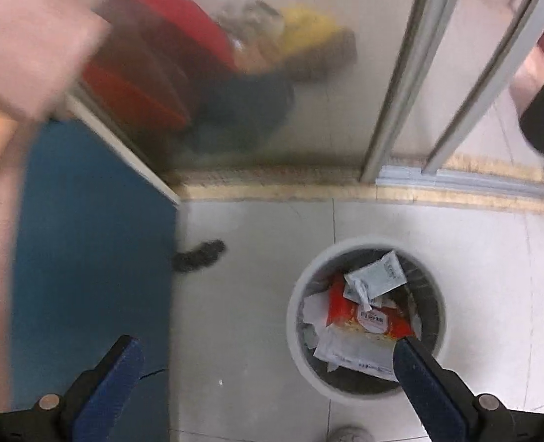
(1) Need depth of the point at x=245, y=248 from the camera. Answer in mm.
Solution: 741 mm
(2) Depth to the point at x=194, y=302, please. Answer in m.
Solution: 0.709 m
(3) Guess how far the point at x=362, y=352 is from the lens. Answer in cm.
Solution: 40.7 cm
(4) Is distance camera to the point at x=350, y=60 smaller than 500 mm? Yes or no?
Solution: yes
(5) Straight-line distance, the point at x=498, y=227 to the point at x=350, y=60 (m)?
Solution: 0.659 m
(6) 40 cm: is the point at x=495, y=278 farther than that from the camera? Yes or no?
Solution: yes
